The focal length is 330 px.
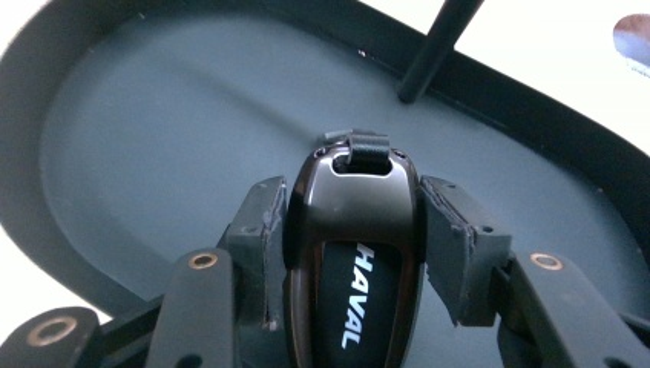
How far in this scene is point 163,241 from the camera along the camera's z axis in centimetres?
14.3

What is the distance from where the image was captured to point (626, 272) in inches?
5.96

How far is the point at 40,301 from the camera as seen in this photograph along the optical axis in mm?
134

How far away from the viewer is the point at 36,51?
0.140 meters

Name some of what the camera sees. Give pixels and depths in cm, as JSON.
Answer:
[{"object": "glossy black car key fob", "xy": [353, 253], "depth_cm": 8.4}, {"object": "thin post", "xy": [433, 51], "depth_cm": 13.4}, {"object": "dark oval tray", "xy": [155, 154], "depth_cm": 15.3}]

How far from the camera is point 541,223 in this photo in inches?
6.10

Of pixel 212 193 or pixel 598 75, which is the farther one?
pixel 598 75

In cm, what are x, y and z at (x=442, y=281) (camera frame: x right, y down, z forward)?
(2.8, 2.3, 7.9)

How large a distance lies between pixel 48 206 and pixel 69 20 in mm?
82

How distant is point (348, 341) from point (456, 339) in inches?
3.10

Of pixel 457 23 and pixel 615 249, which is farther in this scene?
pixel 615 249

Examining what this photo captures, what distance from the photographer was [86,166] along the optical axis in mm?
149

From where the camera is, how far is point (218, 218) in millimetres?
147

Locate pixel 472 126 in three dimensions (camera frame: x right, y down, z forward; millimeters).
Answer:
(74, -29, 166)

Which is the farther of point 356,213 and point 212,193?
point 212,193

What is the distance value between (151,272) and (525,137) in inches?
7.22

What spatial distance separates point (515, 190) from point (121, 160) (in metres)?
0.185

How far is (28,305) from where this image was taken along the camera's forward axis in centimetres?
13.3
